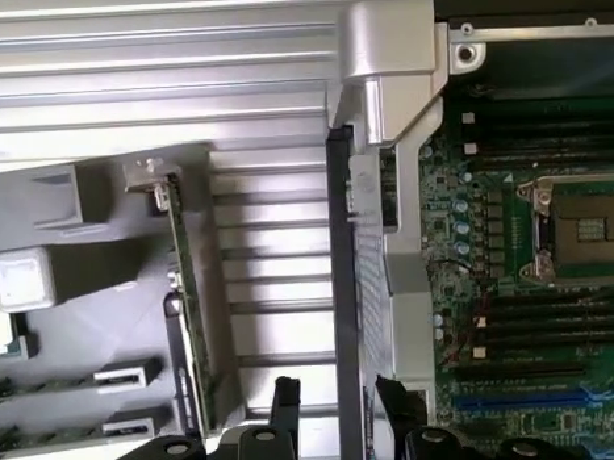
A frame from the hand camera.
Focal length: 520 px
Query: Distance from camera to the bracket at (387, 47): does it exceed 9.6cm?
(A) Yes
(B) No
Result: A
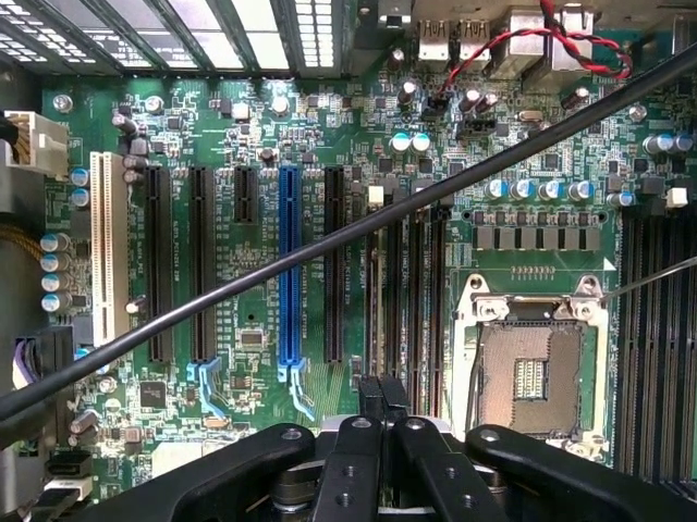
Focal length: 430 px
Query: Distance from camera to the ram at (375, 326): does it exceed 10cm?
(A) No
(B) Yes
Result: B
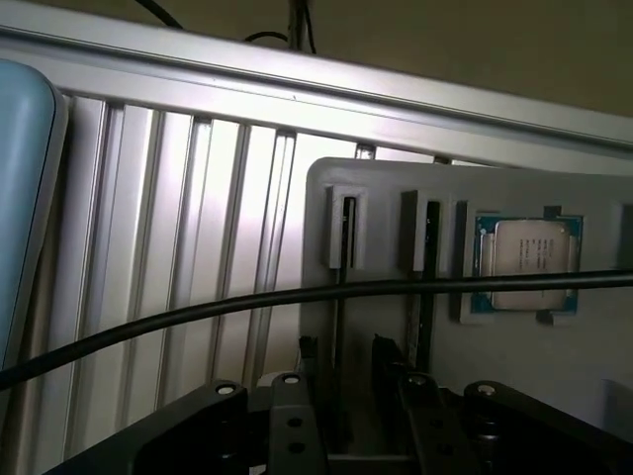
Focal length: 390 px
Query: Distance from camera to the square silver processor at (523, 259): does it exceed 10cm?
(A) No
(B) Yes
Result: B
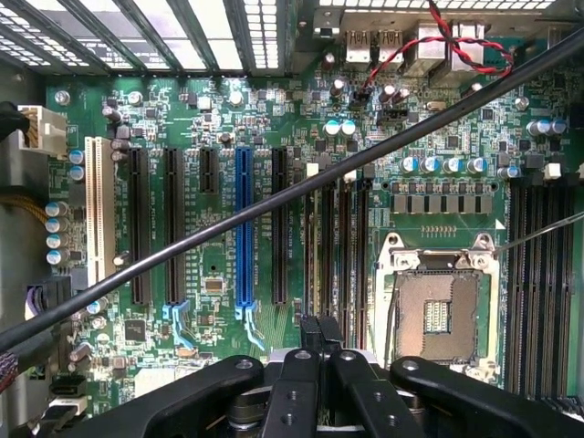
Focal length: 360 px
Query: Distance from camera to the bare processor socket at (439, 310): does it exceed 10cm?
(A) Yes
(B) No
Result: A
